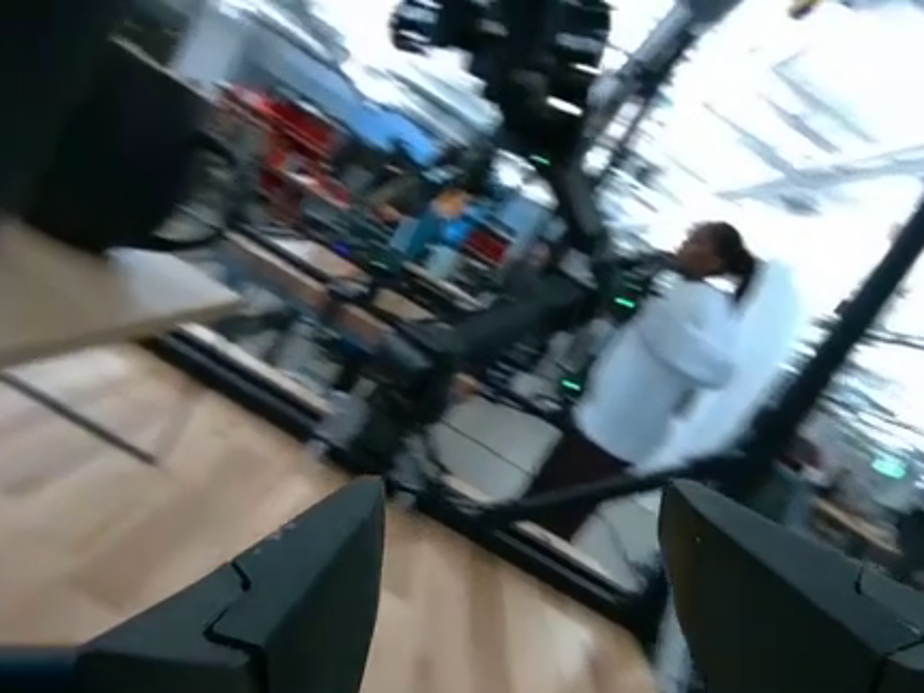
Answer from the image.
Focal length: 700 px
> Approach-axis distance from fingertips to the black cup at pixel [116, 174], please. Roughly is fine.
30 cm ahead.
> Measure the sideways offset of the black cup at pixel [116, 174] from the jaws. Roughly is fine.
My estimate is 20 cm left.
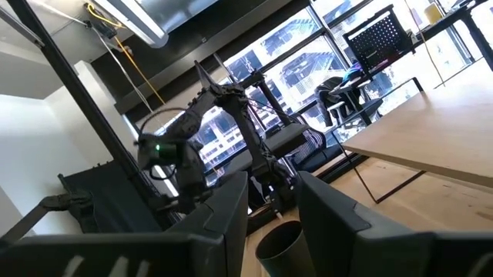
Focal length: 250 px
> Approach-axis distance from fingertips to the black cup, please. Roughly is fine.
14 cm ahead.
> Measure the sideways offset of the black cup from the jaws. Roughly is fine.
My estimate is 4 cm right.
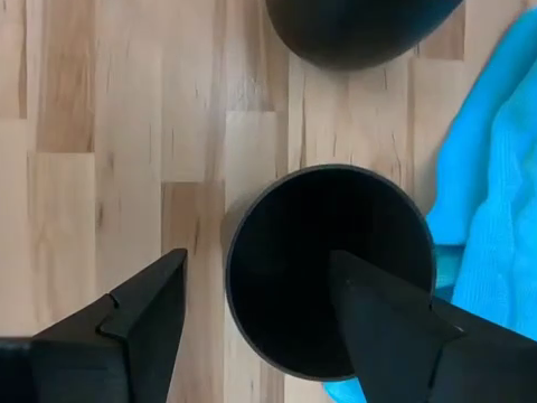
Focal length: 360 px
> Approach-axis distance from fingertips to the black cup at pixel [347, 34], please. Roughly is fine.
10 cm ahead.
> Measure the sideways offset of the black cup at pixel [347, 34] from the jaws. Roughly is fine.
My estimate is 5 cm right.
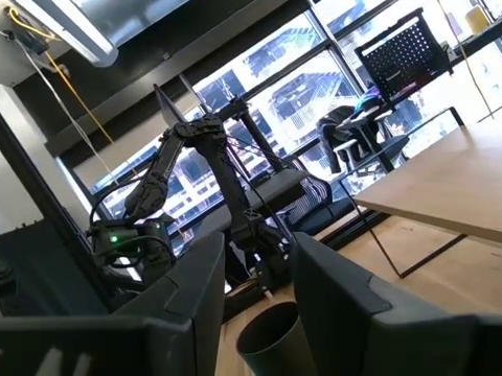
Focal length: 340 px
> Approach-axis distance from fingertips to the black cup, please. Roughly is fine.
14 cm ahead.
> Measure the sideways offset of the black cup from the jaws. Roughly is fine.
My estimate is 4 cm right.
